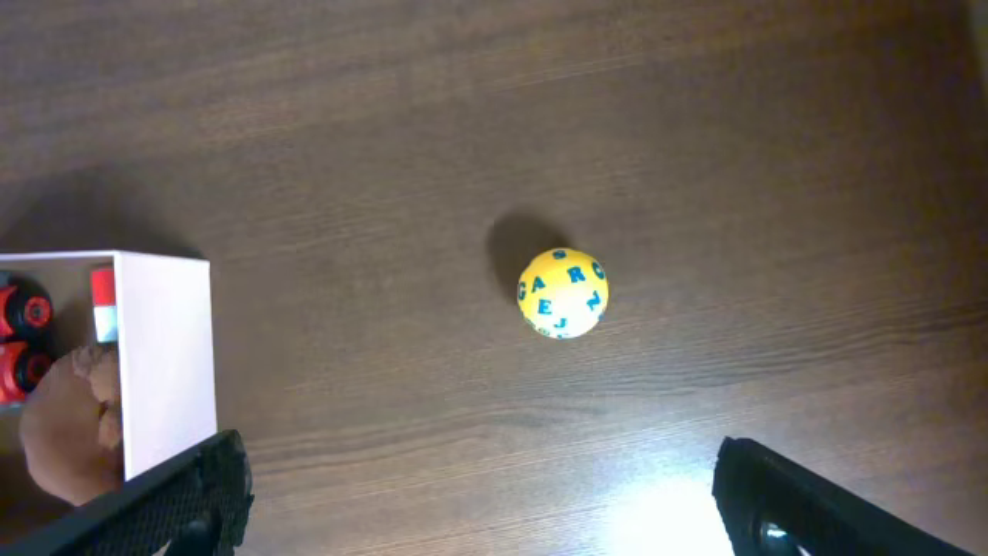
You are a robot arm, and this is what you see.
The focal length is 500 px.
After a horizontal flip of the picture, would the ball sit further to the left or right than the brown plush?
left
Would 'it's to the right of the brown plush' be a correct hint for locating the ball in this photo?
yes
If the photo were read like a map with north at the top, which of the ball or the brown plush would be further north?
the ball
